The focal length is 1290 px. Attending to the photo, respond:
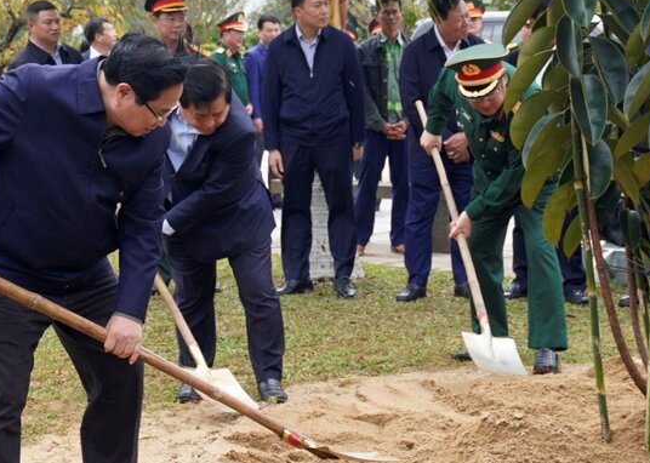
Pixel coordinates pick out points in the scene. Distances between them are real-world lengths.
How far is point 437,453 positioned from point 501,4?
184 cm

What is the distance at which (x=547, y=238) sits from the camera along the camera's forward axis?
523cm

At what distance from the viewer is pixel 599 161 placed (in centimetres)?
473

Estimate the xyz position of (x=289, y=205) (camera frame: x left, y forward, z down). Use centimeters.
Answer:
(26, 939, -19)

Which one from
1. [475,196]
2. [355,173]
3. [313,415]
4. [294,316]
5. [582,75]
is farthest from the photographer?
[355,173]

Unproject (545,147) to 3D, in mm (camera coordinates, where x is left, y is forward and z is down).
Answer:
(-834, 4933, -319)

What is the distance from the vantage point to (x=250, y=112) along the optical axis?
13.9m

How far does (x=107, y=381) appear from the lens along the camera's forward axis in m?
4.63

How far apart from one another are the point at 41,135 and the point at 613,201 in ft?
7.63

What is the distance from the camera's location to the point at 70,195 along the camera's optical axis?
4.25 metres

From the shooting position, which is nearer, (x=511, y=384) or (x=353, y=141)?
(x=511, y=384)

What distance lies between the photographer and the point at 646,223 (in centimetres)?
505

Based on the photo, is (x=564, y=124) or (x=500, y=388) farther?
(x=500, y=388)

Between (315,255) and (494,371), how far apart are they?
3068mm

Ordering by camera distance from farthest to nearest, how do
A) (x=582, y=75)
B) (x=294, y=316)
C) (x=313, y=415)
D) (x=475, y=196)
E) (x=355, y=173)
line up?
(x=355, y=173) → (x=294, y=316) → (x=475, y=196) → (x=313, y=415) → (x=582, y=75)

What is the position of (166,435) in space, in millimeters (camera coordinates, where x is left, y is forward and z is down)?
(732, 5943, 945)

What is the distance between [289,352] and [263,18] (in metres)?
8.96

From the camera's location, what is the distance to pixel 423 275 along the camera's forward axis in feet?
30.5

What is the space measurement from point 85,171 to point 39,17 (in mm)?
5529

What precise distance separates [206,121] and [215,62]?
0.28m

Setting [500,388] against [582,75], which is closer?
[582,75]

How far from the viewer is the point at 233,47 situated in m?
15.0

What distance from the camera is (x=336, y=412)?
20.5 feet
